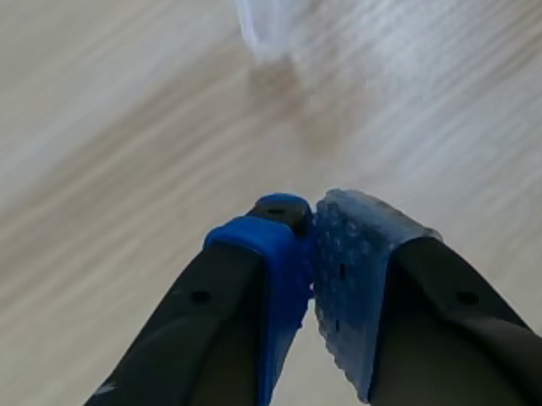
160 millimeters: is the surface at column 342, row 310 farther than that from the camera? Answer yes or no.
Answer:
no
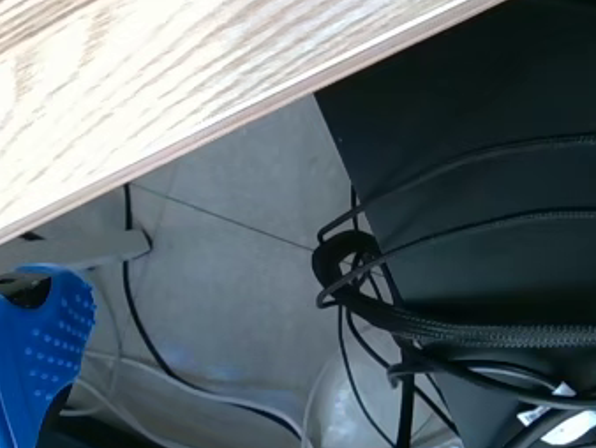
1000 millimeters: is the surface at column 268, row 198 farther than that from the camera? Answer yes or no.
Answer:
no
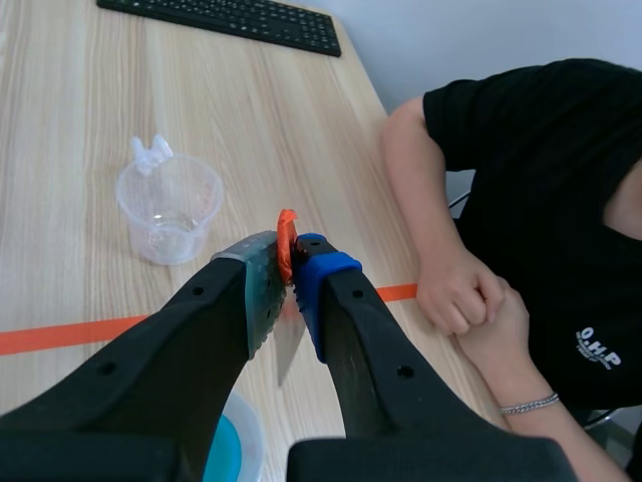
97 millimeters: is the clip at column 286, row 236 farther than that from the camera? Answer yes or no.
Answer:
yes
